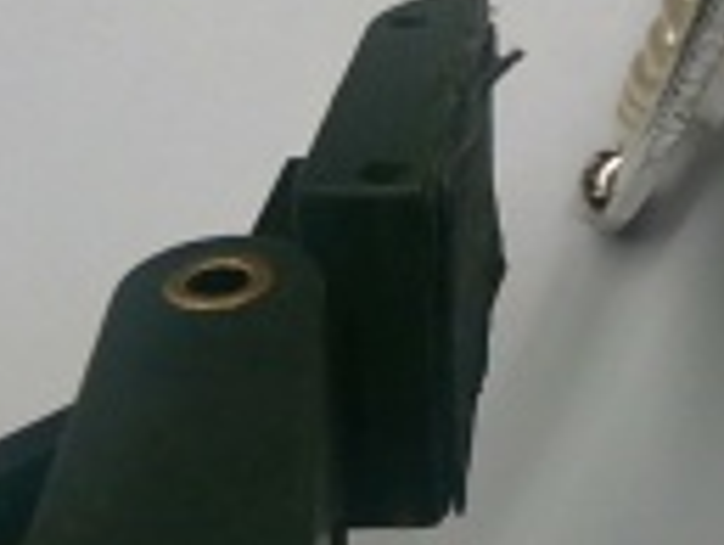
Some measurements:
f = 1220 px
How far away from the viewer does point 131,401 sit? 7.2 cm
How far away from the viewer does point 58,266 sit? 20.3 cm
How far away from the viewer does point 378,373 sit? 8.8 cm
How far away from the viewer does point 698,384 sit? 15.7 cm
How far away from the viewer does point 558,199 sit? 17.9 cm
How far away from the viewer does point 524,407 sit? 16.4 cm
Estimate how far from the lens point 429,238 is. 8.5 cm
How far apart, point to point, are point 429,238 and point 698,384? 8.4 cm
